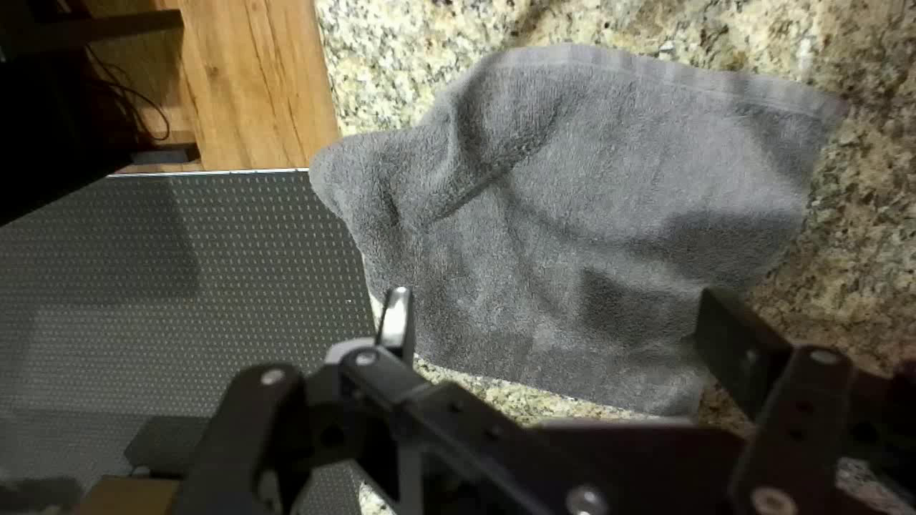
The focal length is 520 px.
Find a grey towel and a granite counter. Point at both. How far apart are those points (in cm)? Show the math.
Grey towel: at (594, 179), depth ≈ 37.2 cm
Granite counter: at (859, 236), depth ≈ 40.6 cm
Offset in the image plane ≈ 21.7 cm
Depth offset = 40.6 − 37.2 = 3.4 cm
Total distance = √(offset in the image plane² + depth offset²) = √(21.7² + 3.4²) = 22.0 cm
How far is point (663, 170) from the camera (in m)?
0.373
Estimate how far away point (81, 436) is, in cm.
200.4
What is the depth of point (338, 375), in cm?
11.2
